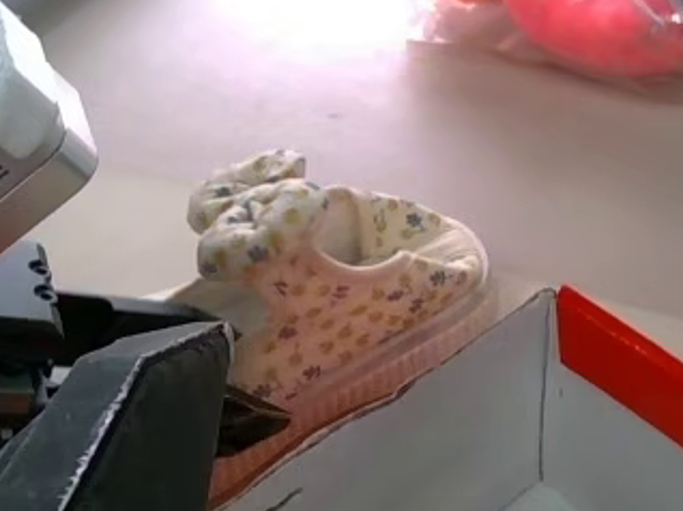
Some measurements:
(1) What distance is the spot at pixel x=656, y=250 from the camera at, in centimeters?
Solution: 32.6 cm.
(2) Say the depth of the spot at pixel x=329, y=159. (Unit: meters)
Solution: 0.387 m.
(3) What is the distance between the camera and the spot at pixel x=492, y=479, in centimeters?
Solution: 23.6 cm.
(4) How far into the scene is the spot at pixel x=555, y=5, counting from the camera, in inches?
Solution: 15.1 in.
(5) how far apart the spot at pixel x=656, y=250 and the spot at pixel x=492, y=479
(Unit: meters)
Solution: 0.139 m.
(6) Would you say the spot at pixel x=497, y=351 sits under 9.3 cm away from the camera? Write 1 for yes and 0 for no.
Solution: 0
